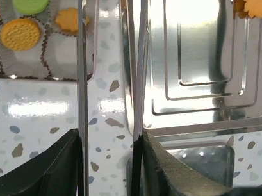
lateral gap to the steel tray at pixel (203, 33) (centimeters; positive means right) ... 13.0
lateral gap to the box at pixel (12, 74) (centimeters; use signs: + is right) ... -14.2
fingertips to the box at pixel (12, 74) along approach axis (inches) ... 6.4
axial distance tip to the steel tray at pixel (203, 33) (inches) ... 9.3
